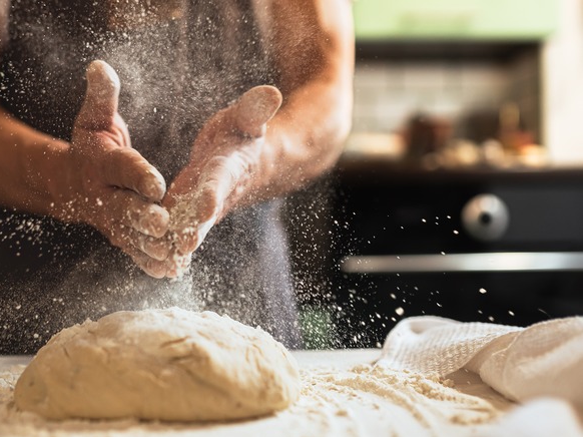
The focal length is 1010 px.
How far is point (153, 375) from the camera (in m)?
0.89
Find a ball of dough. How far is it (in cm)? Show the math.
Location: (160, 370)
Opposite edges: (22, 374), (297, 366)
Apparent size = √((297 - 22)² + (374 - 366)²) = 275 px
Actual size ≈ 24.5 cm
Depth = focal length · actual size / apparent size = 1010 · 24.5 / 275 = 90.0 cm
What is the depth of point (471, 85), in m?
2.19
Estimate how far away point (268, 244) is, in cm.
110.4
